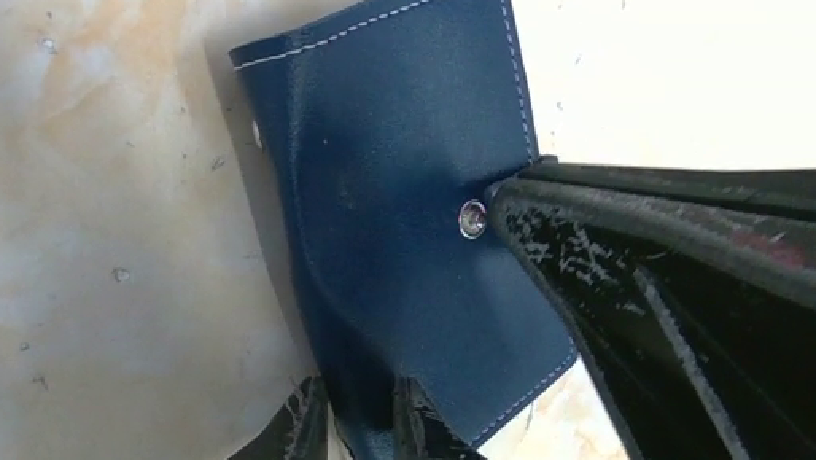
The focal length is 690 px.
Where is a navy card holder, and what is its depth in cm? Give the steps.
Pixel: (396, 209)
Opposite edges: (363, 2), (483, 441)
Size in the image = sqrt((483 - 363)**2 + (441 - 2)**2) = 455 px
Physical size ~ 10.4 cm
Distance = focal length * physical size / size in the image = 690 * 10.4 / 455 = 15.8 cm
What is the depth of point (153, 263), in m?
0.126
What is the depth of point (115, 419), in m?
0.124
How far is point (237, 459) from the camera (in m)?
0.096
